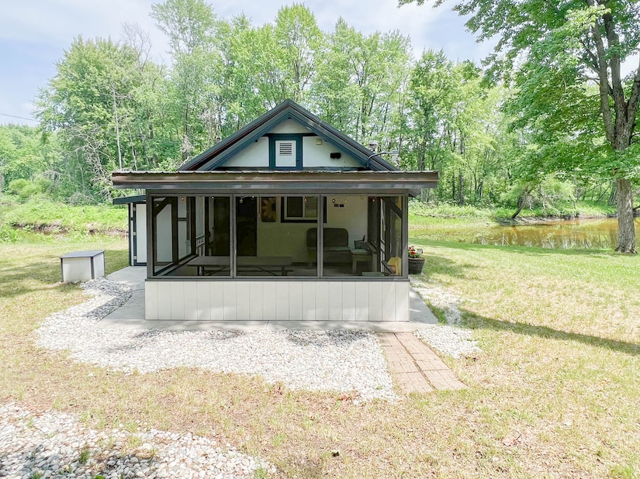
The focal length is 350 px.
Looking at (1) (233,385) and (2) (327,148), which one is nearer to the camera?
(1) (233,385)

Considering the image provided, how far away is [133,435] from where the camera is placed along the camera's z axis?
10.4 ft

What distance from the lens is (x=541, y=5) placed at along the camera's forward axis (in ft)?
40.2

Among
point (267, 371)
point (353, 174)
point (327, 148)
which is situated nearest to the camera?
point (267, 371)

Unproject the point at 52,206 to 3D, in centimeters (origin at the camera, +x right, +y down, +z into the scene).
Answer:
(-1880, -253, 2398)

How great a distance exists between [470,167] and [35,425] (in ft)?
118

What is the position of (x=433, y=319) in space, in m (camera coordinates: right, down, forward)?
(1.90, 1.28, 6.26)

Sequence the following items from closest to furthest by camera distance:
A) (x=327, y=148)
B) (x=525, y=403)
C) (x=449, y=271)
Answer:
(x=525, y=403), (x=327, y=148), (x=449, y=271)

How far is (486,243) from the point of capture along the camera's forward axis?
17.4 meters

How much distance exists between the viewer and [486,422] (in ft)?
11.3

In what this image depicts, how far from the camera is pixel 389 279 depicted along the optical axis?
6.08 meters

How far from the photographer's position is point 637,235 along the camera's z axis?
19.5 metres

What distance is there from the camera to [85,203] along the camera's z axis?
25970mm

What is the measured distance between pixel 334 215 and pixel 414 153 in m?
20.8

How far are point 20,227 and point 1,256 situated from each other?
13.0m

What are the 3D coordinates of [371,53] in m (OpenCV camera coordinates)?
(3.72, -13.88, 24.37)

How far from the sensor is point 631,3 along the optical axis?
12.0 metres

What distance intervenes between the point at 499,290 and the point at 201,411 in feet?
22.4

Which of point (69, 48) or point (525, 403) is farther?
point (69, 48)

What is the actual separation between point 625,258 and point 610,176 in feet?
9.27

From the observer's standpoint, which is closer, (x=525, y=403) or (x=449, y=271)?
(x=525, y=403)

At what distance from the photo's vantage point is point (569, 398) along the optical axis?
384 centimetres

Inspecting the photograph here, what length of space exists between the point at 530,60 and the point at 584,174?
4646 millimetres
